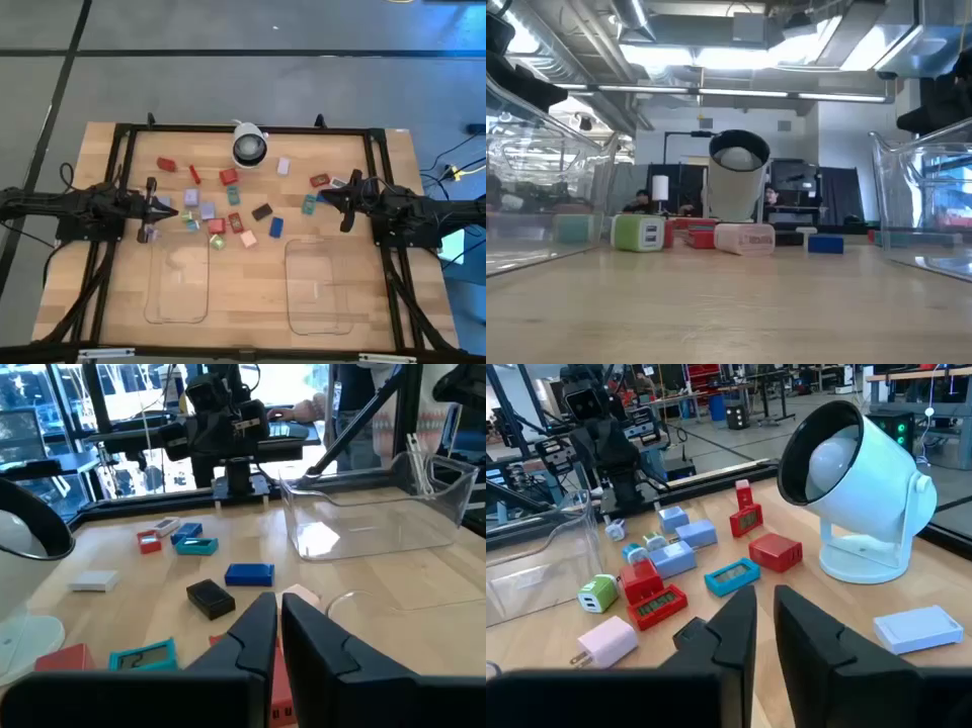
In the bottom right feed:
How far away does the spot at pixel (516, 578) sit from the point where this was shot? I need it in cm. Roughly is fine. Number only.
53

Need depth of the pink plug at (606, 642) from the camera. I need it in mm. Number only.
317

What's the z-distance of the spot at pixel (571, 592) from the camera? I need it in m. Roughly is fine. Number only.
0.46

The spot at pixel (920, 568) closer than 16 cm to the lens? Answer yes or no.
No.

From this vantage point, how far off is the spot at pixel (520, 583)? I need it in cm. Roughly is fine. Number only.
51

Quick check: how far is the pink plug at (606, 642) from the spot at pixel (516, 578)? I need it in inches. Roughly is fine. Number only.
12

